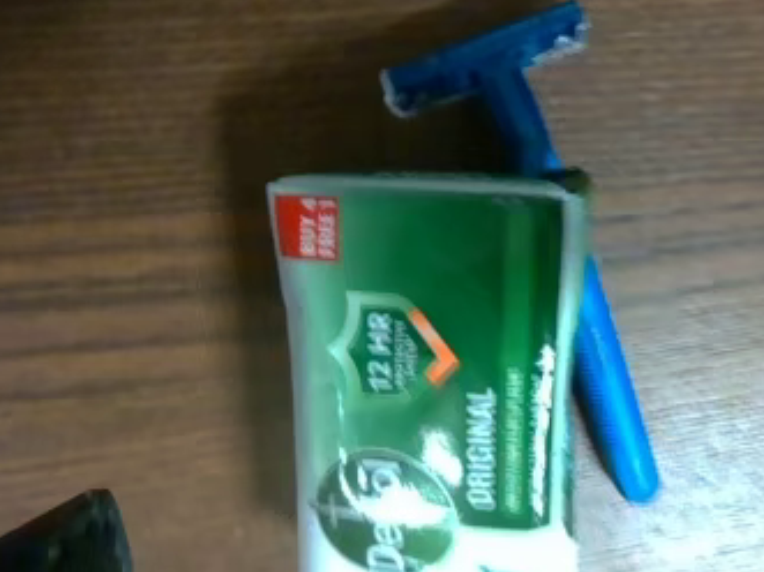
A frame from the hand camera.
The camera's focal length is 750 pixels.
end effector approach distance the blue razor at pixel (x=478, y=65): 8 cm
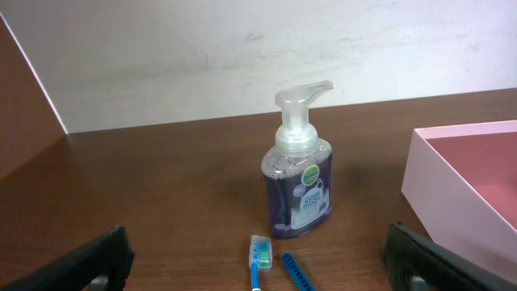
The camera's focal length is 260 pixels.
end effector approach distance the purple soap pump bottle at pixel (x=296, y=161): 15 cm
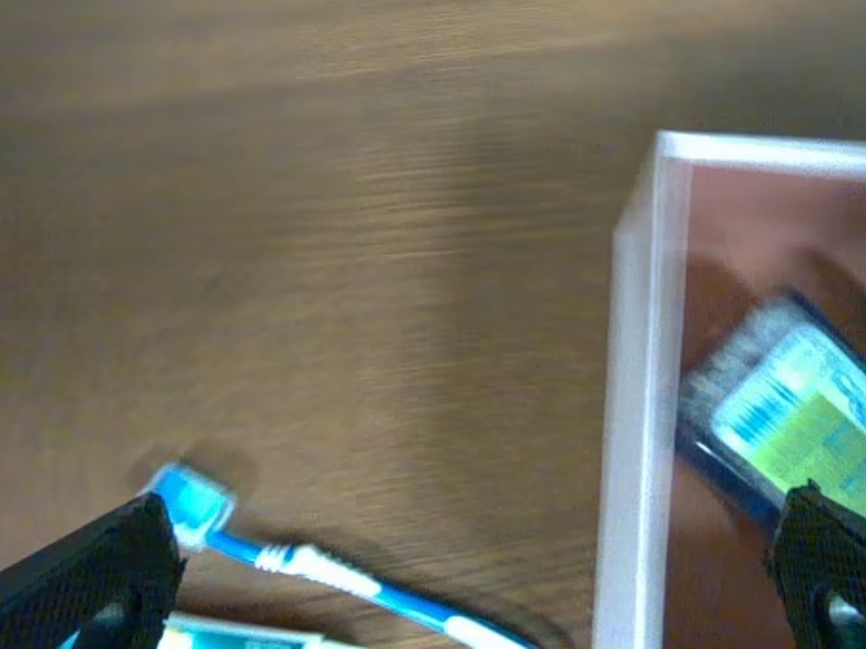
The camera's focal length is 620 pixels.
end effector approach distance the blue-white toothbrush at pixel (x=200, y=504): 13 cm
